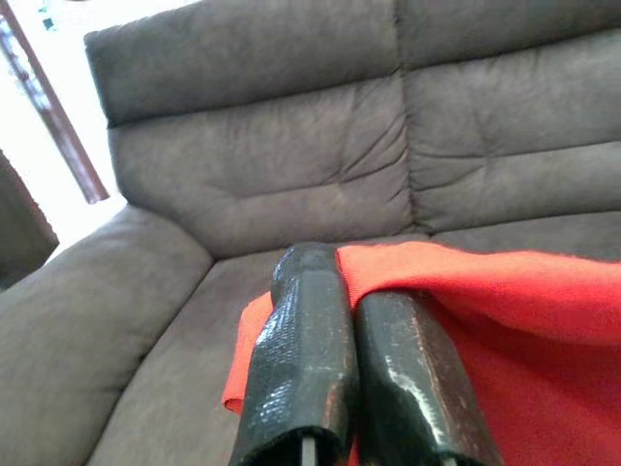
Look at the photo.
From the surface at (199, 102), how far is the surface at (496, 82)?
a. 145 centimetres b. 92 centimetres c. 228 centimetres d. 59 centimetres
d. 59 centimetres

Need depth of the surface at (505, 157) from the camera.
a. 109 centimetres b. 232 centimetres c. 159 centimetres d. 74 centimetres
d. 74 centimetres

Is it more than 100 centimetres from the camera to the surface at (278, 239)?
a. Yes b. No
b. No

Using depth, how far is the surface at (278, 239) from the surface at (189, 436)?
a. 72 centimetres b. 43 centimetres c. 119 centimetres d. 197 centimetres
b. 43 centimetres

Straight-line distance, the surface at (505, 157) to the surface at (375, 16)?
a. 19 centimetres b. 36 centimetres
b. 36 centimetres

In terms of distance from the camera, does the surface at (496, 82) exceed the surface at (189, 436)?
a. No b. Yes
b. Yes

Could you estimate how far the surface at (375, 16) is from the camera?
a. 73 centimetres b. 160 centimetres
a. 73 centimetres

